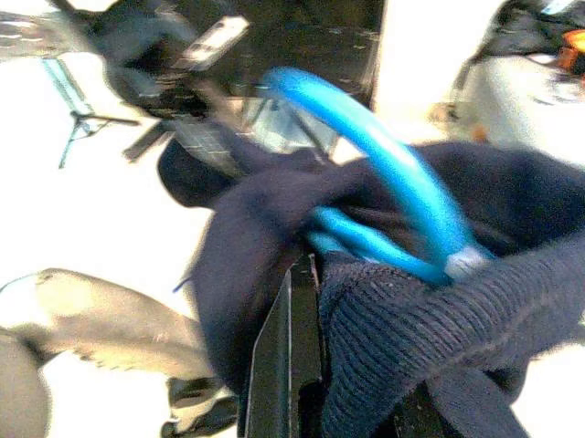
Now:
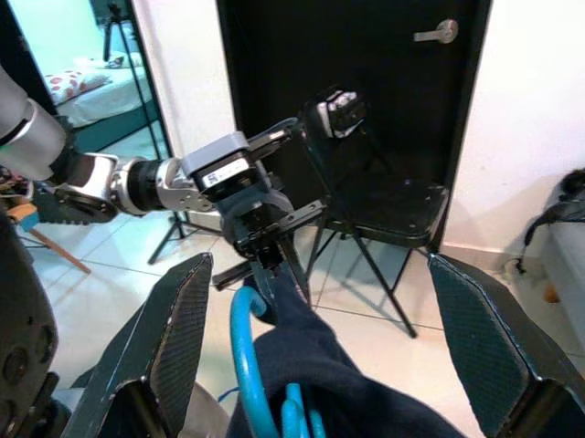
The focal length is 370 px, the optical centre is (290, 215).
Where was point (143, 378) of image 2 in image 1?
on the gripper
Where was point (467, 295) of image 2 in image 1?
on the gripper
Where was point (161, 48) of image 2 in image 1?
out of view
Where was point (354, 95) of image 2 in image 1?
out of view
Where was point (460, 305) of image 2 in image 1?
on the gripper
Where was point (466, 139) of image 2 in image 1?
out of view
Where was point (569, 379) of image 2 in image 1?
on the gripper
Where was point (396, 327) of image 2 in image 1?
hidden
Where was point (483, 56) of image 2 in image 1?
out of view
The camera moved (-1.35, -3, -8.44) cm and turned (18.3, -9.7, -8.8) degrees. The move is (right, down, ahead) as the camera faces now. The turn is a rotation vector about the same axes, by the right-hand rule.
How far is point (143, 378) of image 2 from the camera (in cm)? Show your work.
Same point in image 1: it moves with the camera, so can't triangulate
Estimated depth ≈ 6.4 cm
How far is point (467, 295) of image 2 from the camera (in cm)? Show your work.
Same point in image 1: it moves with the camera, so can't triangulate
Estimated depth ≈ 8.8 cm
